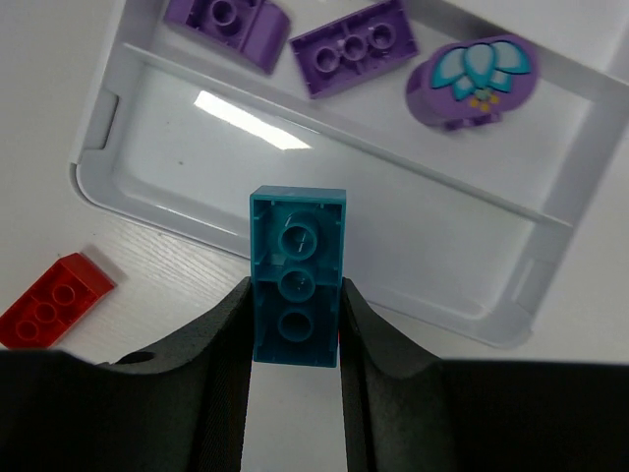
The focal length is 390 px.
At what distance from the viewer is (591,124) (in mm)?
230

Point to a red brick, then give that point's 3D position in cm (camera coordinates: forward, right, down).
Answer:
[53, 299], at (22.6, -15.4, 3.6)

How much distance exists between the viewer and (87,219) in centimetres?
23.6

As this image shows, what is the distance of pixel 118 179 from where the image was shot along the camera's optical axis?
22.8 centimetres

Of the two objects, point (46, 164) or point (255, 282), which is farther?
point (46, 164)

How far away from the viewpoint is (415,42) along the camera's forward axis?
0.665 ft

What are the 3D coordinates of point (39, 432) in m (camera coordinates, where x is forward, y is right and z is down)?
(0.036, -0.026, 0.018)

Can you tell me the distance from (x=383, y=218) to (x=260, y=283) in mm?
127

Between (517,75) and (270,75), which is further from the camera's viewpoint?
(270,75)

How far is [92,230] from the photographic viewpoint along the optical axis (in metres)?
0.238

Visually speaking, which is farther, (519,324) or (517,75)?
(519,324)

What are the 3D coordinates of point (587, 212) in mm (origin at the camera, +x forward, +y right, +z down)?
(208, 150, -14)

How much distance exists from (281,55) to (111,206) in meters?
0.126

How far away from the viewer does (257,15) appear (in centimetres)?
20.1

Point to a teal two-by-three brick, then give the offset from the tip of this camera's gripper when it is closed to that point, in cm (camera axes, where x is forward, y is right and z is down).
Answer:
[298, 277], offset (-1.3, 0.1, -0.4)

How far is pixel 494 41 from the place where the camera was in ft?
0.643

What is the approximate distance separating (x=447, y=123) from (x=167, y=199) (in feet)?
0.561

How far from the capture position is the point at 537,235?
24.2cm

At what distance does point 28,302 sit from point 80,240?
4.5 cm
